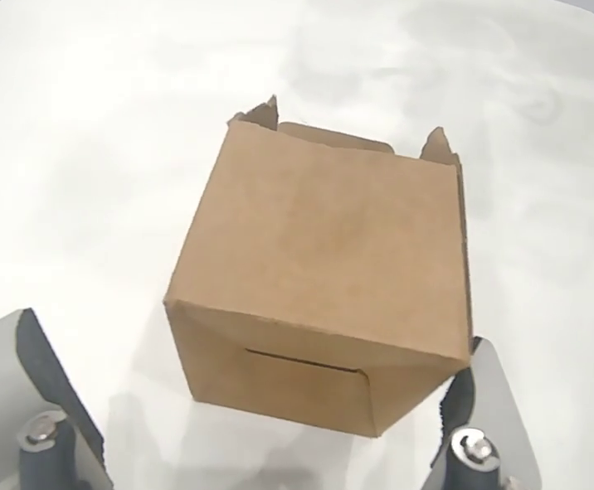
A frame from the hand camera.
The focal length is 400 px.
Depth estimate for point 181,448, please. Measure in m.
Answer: About 0.144 m
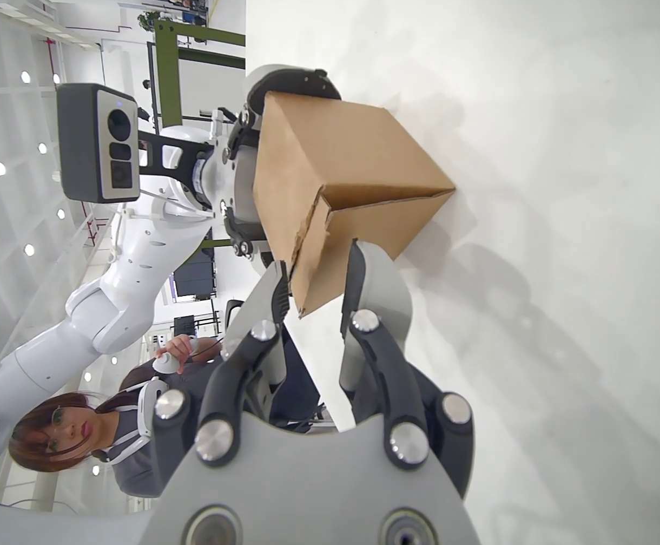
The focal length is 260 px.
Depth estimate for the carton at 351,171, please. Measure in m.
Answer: About 0.112 m
